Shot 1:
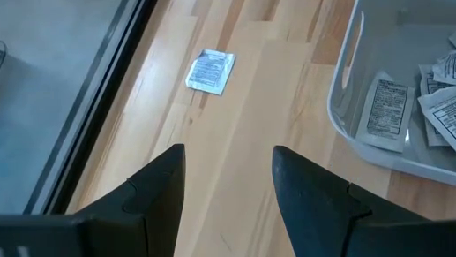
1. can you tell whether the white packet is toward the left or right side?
Right.
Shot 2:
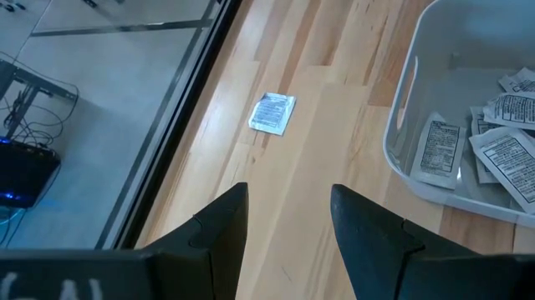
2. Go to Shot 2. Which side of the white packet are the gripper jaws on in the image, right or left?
Left.
